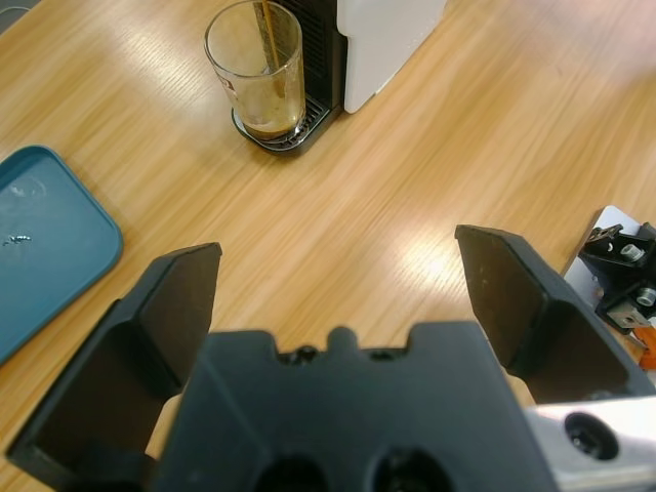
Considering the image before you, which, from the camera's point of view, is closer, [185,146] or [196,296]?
[196,296]

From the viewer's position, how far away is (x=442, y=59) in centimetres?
35.7

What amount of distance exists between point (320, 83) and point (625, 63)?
1.312 ft

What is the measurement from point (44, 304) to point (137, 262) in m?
0.091

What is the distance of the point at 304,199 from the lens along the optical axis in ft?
1.032

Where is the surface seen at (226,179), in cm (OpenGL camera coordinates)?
(-11.3, 8.9, -31.7)

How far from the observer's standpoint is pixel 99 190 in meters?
0.310

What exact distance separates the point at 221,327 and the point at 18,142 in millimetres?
307

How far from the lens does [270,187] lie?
31.6 centimetres

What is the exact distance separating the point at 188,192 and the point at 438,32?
13.74 inches

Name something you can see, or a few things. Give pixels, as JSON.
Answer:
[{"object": "clear glass", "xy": [254, 73]}]

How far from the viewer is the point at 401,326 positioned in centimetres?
29.0

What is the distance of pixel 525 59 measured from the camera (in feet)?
1.184

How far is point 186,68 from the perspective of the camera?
1.128ft

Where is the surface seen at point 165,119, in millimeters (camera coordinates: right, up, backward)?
(-183, 159, -329)

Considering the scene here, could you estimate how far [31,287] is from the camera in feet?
0.929

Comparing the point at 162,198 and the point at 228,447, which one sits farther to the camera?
the point at 162,198
